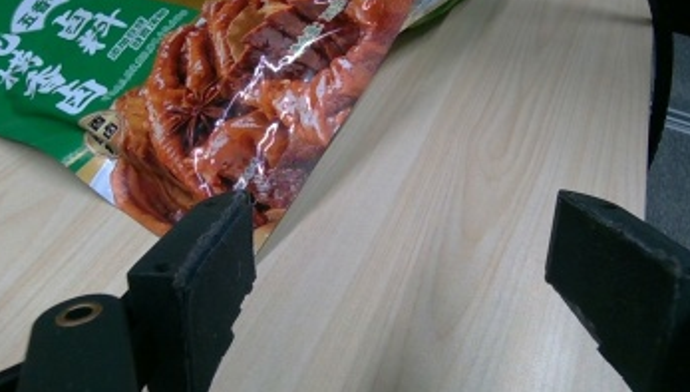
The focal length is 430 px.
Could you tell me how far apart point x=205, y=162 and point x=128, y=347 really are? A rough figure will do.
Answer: approx. 5 inches
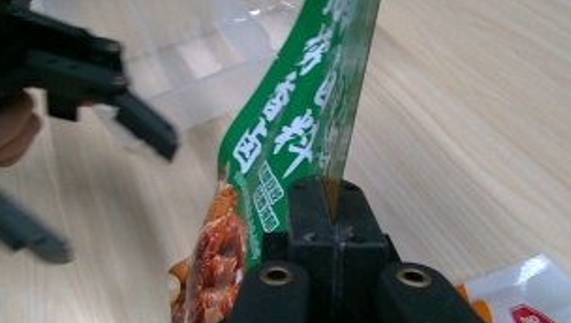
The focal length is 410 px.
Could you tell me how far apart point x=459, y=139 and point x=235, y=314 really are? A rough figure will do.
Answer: approx. 12 inches
